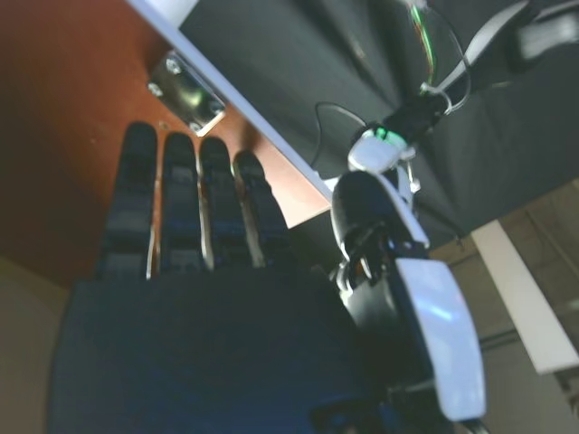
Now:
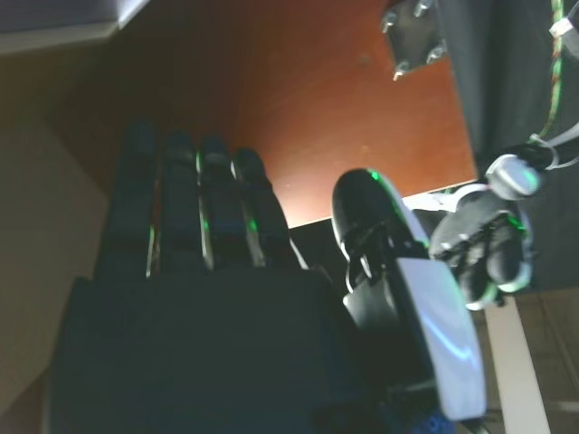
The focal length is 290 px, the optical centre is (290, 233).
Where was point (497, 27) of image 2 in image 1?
out of view
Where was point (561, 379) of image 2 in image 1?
[567, 279]
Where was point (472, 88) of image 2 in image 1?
[371, 48]
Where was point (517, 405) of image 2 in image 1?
[530, 319]
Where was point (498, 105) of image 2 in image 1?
[401, 55]
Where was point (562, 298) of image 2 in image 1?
[545, 204]
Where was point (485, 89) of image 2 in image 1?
[383, 45]
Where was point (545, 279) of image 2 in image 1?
[508, 199]
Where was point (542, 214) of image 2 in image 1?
[481, 141]
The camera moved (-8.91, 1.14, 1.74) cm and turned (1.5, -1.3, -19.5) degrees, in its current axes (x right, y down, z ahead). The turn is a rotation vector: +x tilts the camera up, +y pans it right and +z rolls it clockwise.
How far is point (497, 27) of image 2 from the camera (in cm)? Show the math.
Same point in image 1: out of view, so can't triangulate
Depth by eye ≈ 59.5 cm
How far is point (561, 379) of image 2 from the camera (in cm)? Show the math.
Same point in image 1: (567, 279)
Lens distortion: too large to triangulate
Depth by eye ≈ 176.6 cm
